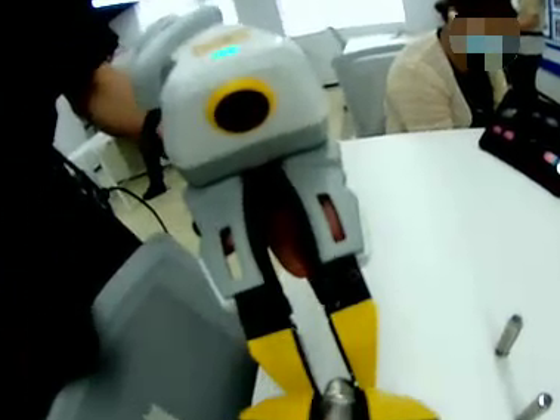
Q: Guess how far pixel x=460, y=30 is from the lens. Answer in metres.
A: 0.54 m
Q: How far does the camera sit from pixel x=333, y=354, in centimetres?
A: 28 cm
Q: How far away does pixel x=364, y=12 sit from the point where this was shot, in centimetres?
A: 350 cm
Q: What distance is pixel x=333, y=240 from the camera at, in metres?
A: 0.14 m
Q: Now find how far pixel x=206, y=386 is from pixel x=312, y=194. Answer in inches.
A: 11 in
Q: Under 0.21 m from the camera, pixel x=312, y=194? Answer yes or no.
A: yes
